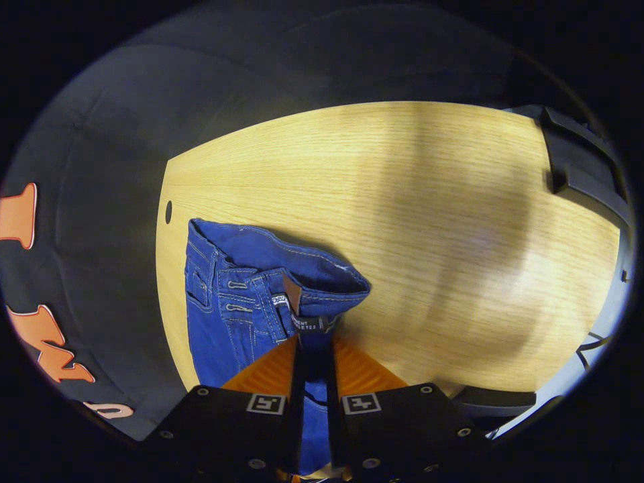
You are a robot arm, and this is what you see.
Q1. What's the range from the camera to pixel (182, 126)? Report lengths in metres. Format: JSON
A1. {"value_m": 0.449}

Q2. What's the additional depth of pixel (170, 221) compared with pixel (446, 366)? Report lengths in metres. Format: JSON
A2. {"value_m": 0.287}

Q3. Depth estimate for pixel (326, 272), please. Report lengths in metres. Format: JSON
A3. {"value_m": 0.139}

Q4. the depth at pixel (127, 280)? Report lengths in metres. Format: JSON
A4. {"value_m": 0.414}

Q5. Depth to pixel (435, 174), please. Report lengths in metres. Format: JSON
A5. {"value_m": 0.106}

Q6. How far apart, point to point, are pixel (326, 272) and pixel (182, 126)? Report lengths in metres. Format: JSON
A6. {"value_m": 0.658}

Q7. Say whether pixel (373, 349) is located less than 0.25 m from the camera that shot this. Format: JSON
A7. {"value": true}

